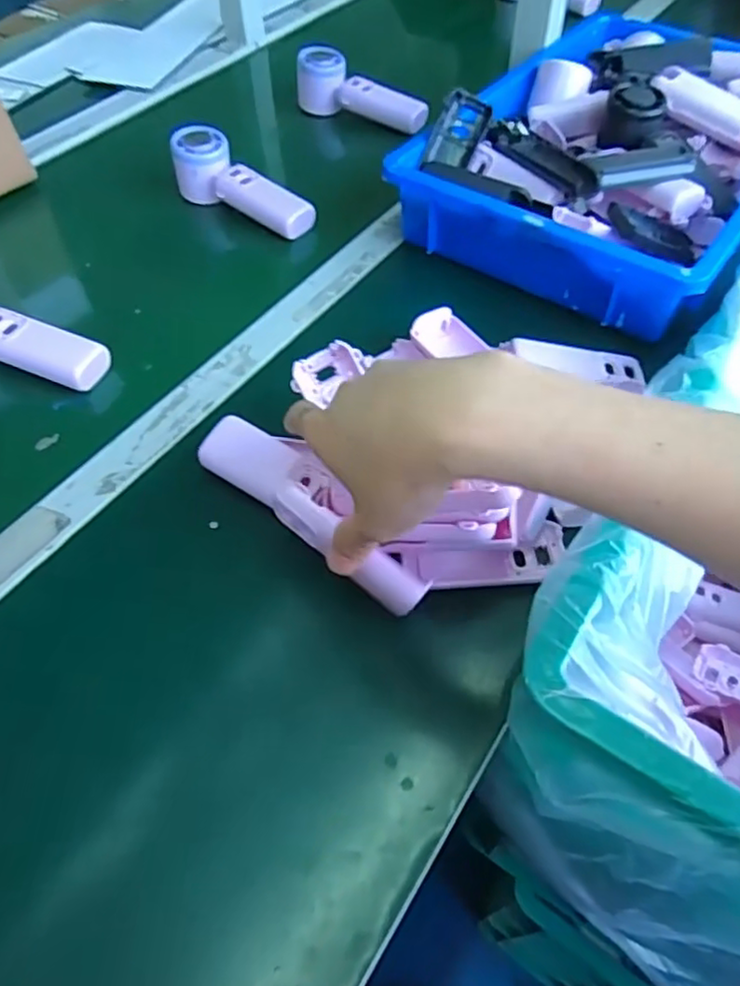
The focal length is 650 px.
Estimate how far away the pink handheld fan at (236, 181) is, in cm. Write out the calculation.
Endpoints: (170, 138), (296, 240)
Actual span ≈ 16.2 cm
Apparent span = √((296 - 170)² + (240 - 138)²) = 162 px
Distance from the camera = focal length · actual span / apparent span = 650 · 16.2 / 162 = 65.0 cm
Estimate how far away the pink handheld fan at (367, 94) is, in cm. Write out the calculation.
Endpoints: (296, 80), (428, 106)
Actual span ≈ 15.9 cm
Apparent span = √((428 - 296)² + (106 - 80)²) = 135 px
Distance from the camera = focal length · actual span / apparent span = 650 · 15.9 / 135 = 76.6 cm
